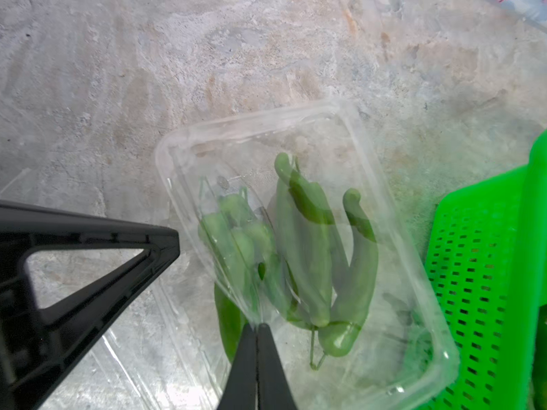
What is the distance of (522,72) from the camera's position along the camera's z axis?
12.59 inches

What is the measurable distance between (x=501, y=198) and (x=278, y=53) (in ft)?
0.702

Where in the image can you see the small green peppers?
[306,255]

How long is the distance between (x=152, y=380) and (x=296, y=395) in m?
0.150

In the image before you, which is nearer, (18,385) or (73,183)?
(18,385)

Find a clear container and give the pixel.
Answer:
[302, 120]

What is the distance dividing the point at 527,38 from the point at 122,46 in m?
0.499

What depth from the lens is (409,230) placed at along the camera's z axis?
0.790 feet

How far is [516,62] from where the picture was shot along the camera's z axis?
318 mm

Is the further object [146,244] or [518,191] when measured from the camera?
[518,191]

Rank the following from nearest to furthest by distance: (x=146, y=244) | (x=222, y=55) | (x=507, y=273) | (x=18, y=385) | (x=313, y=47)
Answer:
(x=18, y=385) < (x=146, y=244) < (x=507, y=273) < (x=222, y=55) < (x=313, y=47)

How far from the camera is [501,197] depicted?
0.590ft

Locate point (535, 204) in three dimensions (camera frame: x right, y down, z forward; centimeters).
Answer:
(15.6, 0.0, 14.5)

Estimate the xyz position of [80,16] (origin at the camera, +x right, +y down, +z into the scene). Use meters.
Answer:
(-0.151, -0.138, 0.173)

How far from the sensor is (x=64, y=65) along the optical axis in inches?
6.57

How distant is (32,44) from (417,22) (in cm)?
37.3

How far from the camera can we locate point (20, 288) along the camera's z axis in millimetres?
71

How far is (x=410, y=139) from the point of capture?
0.836 feet

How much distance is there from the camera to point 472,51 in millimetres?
296
